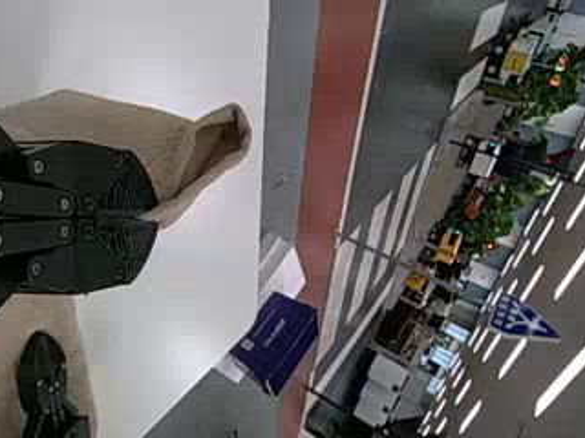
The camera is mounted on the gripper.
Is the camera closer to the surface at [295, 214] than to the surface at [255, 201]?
No.

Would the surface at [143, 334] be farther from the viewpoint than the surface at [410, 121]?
No.

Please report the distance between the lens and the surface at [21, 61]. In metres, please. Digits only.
0.35

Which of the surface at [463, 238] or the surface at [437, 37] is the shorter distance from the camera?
surface at [437, 37]

